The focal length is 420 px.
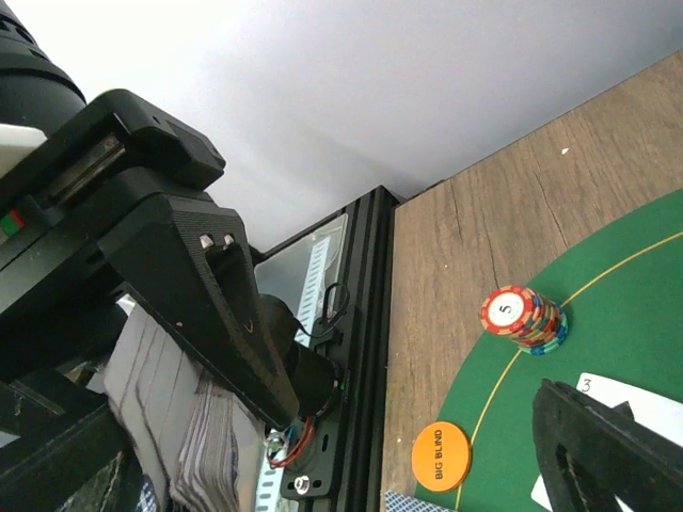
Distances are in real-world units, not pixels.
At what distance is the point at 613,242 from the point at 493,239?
0.105 meters

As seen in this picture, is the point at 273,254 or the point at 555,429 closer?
the point at 555,429

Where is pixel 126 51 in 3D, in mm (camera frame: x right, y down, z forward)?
(-265, -254, 512)

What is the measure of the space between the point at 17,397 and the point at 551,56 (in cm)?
52.9

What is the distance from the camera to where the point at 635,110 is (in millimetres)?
361

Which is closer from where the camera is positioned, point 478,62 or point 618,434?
point 618,434

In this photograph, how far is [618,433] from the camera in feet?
0.227

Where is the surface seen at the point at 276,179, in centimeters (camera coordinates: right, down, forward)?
(-9.6, -11.7, 63.8)

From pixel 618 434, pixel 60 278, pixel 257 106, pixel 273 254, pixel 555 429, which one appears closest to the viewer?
pixel 618 434

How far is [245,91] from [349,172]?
0.178 metres

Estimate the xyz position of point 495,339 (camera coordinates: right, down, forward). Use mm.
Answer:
(124, 67, 330)

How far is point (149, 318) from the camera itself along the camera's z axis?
0.364 ft

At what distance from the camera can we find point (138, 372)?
98 mm

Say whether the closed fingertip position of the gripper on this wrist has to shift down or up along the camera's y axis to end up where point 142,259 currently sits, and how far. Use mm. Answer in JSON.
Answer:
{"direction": "up", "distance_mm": 33}

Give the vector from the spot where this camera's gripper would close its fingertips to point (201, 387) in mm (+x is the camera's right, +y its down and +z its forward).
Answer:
(-39, 1, 18)

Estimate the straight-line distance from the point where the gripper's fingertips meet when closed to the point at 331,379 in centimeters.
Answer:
32.7

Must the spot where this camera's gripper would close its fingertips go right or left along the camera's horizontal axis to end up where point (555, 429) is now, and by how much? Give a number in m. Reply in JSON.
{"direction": "right", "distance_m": 0.045}

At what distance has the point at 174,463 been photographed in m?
0.092

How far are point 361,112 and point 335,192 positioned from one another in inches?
5.60

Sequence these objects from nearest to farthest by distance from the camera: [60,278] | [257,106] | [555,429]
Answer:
[555,429]
[60,278]
[257,106]

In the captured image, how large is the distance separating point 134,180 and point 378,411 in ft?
1.080

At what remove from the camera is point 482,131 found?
0.527 m

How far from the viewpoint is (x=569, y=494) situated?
84mm

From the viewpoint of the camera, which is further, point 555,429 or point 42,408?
point 42,408

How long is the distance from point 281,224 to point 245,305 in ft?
1.886

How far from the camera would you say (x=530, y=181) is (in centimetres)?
40.2

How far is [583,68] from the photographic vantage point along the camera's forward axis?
17.86 inches
